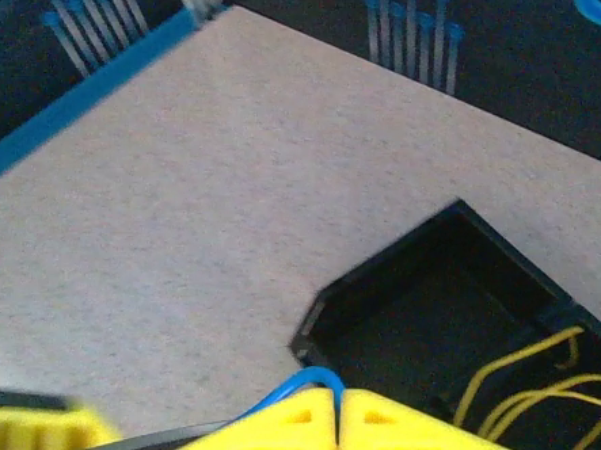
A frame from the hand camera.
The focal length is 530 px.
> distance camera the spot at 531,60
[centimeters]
It's 49.6 centimeters away.
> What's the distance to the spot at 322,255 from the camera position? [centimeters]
Somewhere near 51.3 centimeters.
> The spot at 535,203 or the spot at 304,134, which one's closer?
The spot at 535,203 is nearer.
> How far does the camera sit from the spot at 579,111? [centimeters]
Roughly 49.4 centimeters.
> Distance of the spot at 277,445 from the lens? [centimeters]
Roughly 7.2 centimeters from the viewpoint.
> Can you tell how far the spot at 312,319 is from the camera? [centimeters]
41.0 centimeters from the camera.
